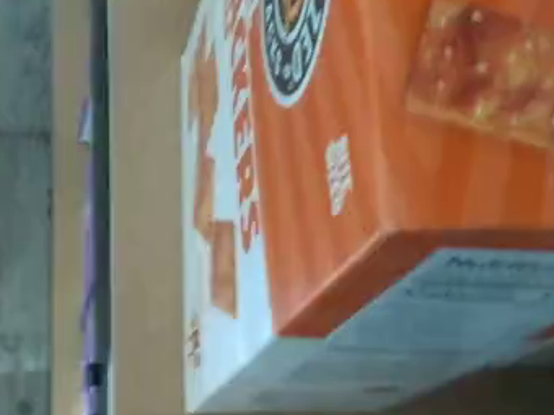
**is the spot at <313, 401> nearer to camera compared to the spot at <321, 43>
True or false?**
False.

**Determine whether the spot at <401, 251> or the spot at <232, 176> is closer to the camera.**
Should be the spot at <401, 251>.

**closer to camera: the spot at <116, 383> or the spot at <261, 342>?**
Closer: the spot at <261, 342>

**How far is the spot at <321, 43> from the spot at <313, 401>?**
~16.7cm

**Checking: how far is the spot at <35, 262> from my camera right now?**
107.7cm from the camera.

